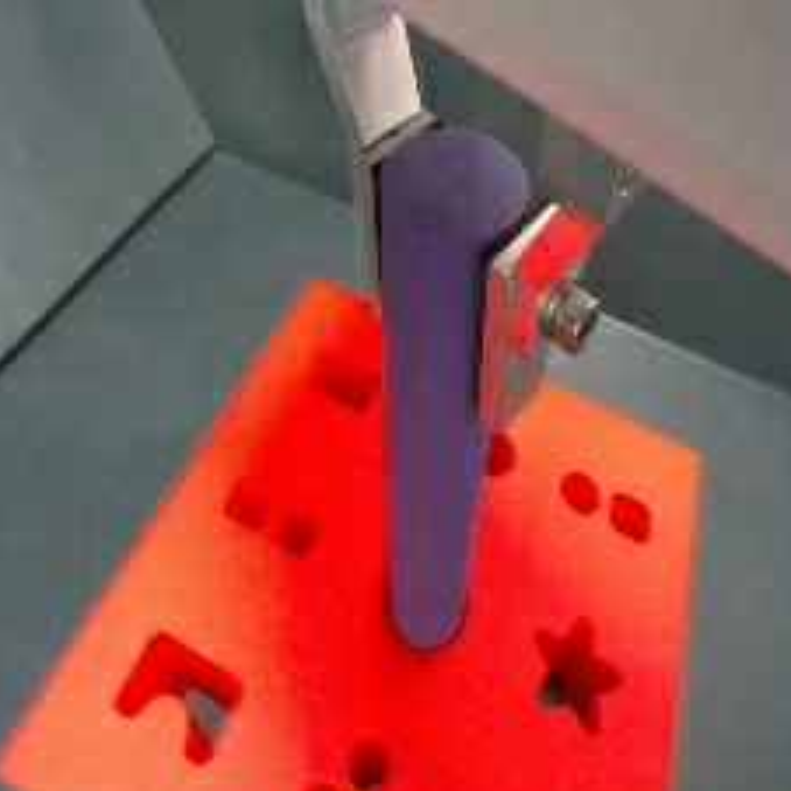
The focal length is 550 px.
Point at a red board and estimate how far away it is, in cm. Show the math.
Position in the image: (537, 743)
Opposite edges: (141, 542), (670, 781)
Size in pixels = sqrt((670 - 141)^2 + (781 - 542)^2) = 580 px
Real size ≈ 23.0 cm
Distance = focal length * real size / size in pixels = 550 * 23.0 / 580 = 21.8 cm
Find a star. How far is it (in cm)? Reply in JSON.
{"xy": [575, 680], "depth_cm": 24.8}
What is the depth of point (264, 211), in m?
0.43
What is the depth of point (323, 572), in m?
0.24
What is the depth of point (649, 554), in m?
0.26
